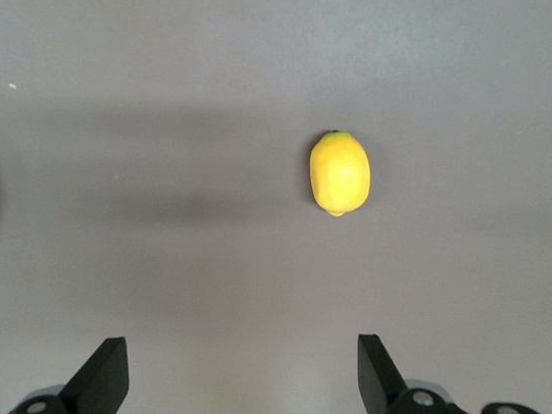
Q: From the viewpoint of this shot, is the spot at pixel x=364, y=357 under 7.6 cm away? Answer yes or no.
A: no
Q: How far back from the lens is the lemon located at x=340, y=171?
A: 38.4 cm
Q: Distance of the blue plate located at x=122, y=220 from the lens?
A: The camera can't see the blue plate from here.
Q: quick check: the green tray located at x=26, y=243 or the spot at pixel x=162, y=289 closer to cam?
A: I'd need a view that shows the green tray, and this one doesn't.
